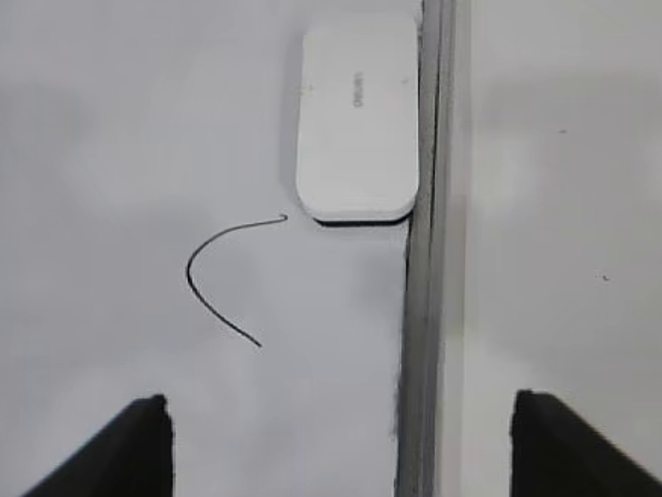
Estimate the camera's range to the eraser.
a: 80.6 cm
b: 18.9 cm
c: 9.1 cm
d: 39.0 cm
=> d
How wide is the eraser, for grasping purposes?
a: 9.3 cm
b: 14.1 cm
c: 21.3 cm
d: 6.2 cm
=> d
